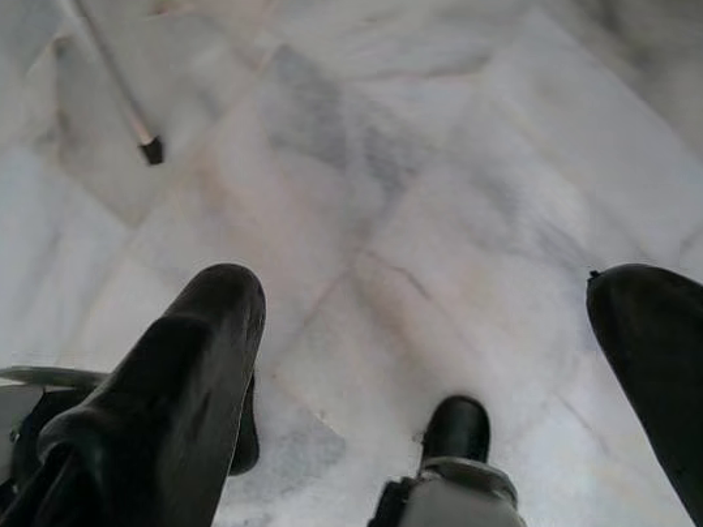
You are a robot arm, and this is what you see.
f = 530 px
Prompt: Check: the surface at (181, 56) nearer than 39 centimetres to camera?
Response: nope

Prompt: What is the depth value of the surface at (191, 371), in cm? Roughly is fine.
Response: It's roughly 7 centimetres from the lens.

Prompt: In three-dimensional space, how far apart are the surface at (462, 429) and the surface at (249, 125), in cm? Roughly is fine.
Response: About 47 centimetres, straight-line.

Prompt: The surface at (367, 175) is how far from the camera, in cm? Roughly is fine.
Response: Close to 66 centimetres.

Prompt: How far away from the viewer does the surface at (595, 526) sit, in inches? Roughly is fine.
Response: Around 23 inches.

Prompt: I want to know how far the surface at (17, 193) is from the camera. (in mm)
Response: Close to 786 millimetres.

